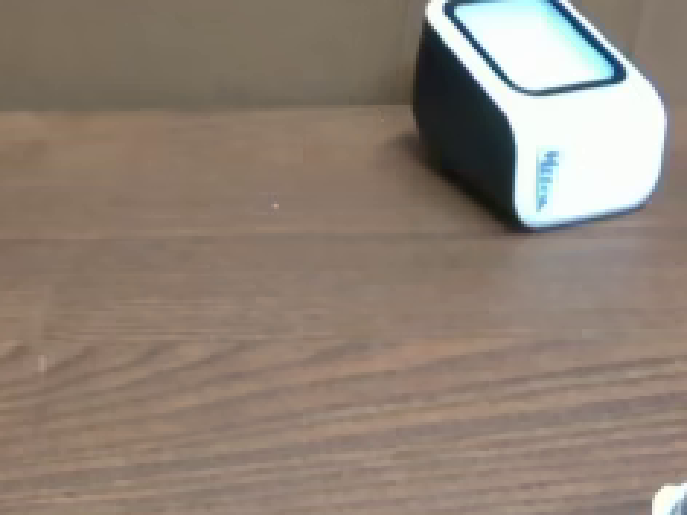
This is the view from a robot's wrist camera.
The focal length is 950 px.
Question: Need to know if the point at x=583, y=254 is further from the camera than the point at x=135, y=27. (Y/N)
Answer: N

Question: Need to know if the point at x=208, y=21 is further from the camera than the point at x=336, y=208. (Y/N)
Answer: Y

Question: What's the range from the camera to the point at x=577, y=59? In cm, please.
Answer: 52.2 cm

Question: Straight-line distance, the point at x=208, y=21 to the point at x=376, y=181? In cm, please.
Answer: 16.0 cm

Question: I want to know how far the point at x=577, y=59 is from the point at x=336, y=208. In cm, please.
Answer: 14.4 cm

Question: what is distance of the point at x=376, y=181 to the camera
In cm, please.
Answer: 54.5 cm

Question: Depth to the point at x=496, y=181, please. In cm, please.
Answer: 50.8 cm

